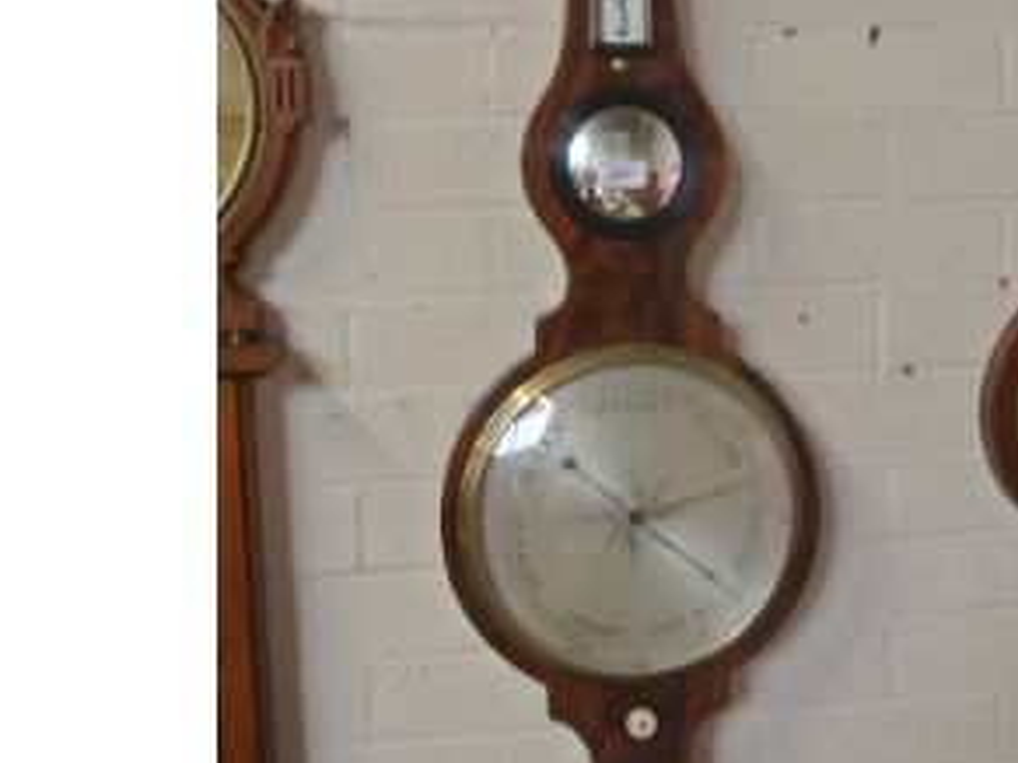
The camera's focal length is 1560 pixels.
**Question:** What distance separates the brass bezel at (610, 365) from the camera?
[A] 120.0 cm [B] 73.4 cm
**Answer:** [A] 120.0 cm

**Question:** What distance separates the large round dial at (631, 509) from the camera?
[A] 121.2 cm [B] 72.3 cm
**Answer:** [A] 121.2 cm

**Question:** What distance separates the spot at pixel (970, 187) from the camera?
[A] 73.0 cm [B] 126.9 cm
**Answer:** [B] 126.9 cm

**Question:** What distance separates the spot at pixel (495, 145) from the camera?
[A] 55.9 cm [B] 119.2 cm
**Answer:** [B] 119.2 cm

